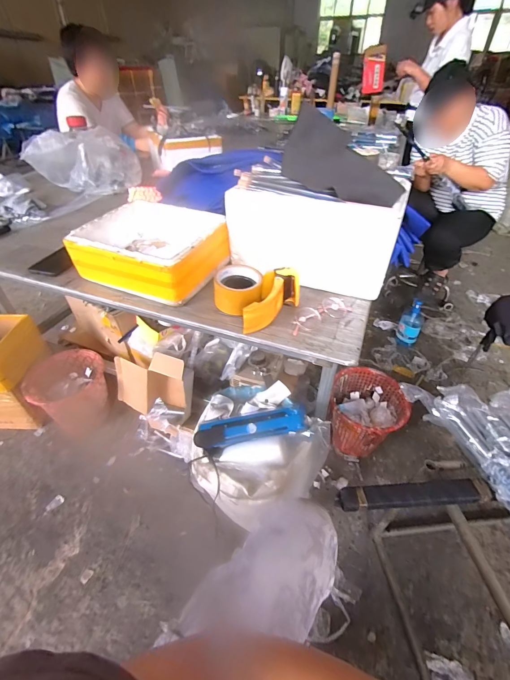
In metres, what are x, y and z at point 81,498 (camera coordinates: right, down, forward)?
(-0.615, 0.564, 1.130)

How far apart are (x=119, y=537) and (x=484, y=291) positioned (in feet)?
7.672

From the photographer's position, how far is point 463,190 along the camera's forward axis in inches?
57.41

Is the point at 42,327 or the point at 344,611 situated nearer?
the point at 344,611

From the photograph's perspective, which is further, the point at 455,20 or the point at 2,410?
the point at 455,20

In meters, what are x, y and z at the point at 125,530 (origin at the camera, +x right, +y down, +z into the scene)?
(-0.427, 0.628, 1.050)

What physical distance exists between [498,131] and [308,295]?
133.3 centimetres

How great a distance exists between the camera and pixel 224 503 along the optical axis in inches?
31.24

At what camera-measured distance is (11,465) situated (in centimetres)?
119.8

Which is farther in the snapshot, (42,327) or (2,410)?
(42,327)

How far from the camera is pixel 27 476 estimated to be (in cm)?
117.0

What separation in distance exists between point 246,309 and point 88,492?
103.4 cm

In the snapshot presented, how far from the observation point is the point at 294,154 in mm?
640

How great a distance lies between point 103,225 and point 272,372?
0.757 metres

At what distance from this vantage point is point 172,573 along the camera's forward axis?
3.119ft

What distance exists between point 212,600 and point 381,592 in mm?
705

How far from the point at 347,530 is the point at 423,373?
85.2cm

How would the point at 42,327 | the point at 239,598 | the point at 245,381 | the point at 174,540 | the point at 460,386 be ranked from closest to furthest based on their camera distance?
the point at 239,598, the point at 460,386, the point at 174,540, the point at 245,381, the point at 42,327

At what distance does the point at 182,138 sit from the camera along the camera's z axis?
43.12 inches

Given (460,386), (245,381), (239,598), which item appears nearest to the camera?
(239,598)

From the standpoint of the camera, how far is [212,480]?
0.788 meters

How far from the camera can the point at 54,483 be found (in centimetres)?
116.8

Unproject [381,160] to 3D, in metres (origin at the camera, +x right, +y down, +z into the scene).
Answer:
(0.548, -0.776, 1.375)
